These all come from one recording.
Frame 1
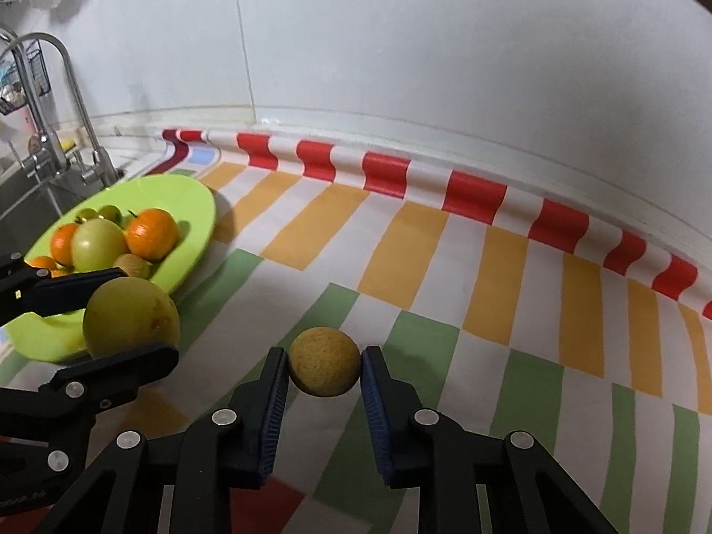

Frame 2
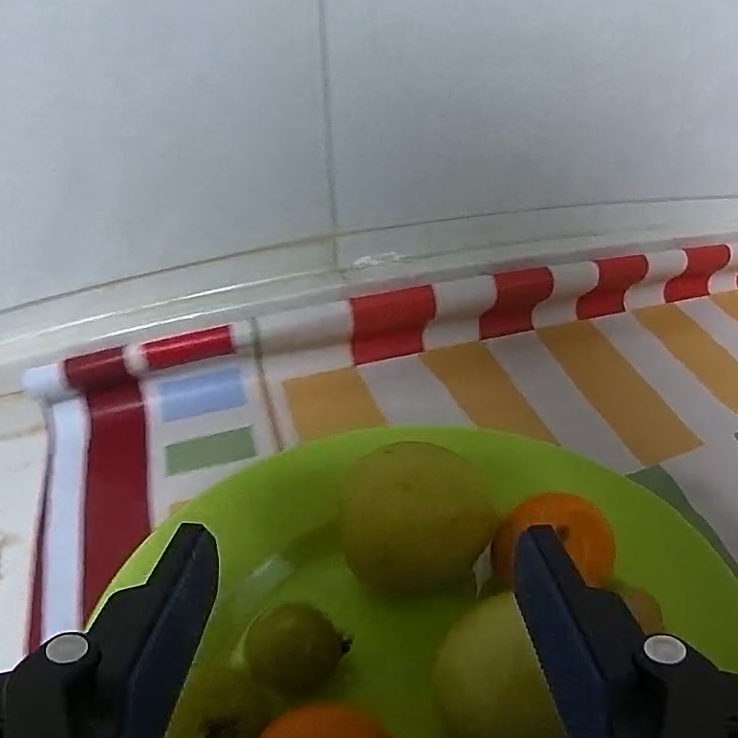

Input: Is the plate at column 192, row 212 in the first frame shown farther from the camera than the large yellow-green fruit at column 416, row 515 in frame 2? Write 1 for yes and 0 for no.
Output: 1
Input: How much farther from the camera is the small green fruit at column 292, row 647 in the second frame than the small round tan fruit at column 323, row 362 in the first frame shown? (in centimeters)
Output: 4.8 centimeters.
